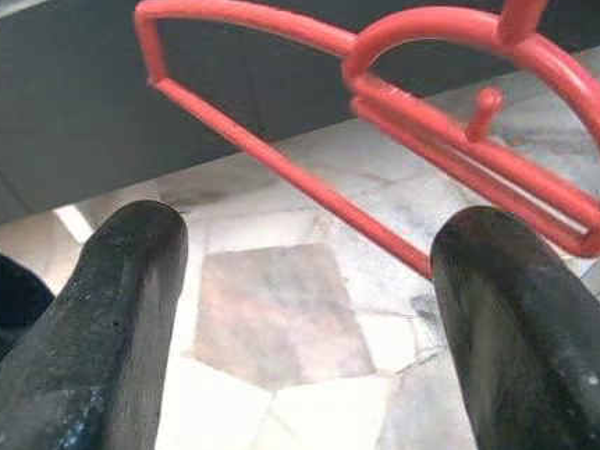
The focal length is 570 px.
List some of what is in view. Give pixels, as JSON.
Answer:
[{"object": "red hanger", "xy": [492, 156]}]

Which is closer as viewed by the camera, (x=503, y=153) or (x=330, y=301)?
(x=503, y=153)

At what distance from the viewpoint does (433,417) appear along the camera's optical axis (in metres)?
0.827

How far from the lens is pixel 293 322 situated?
3.072 ft

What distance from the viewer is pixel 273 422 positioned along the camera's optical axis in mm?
847

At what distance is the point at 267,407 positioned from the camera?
33.84 inches

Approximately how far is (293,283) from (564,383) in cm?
91.9

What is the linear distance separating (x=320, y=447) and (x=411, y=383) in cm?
16.4

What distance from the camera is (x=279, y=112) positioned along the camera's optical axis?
31.51 inches

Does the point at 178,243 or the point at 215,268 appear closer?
the point at 178,243

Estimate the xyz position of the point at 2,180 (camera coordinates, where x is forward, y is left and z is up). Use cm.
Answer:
(76.6, 41.7, 6.2)

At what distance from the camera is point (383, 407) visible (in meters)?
0.842

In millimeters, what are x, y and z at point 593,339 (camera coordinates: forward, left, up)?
(65, -33, -13)

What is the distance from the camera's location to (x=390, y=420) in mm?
831

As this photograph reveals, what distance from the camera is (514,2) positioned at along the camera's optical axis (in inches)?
4.12

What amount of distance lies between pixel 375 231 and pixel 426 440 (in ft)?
2.384

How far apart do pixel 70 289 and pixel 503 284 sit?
0.056 m

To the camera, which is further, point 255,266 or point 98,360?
point 255,266
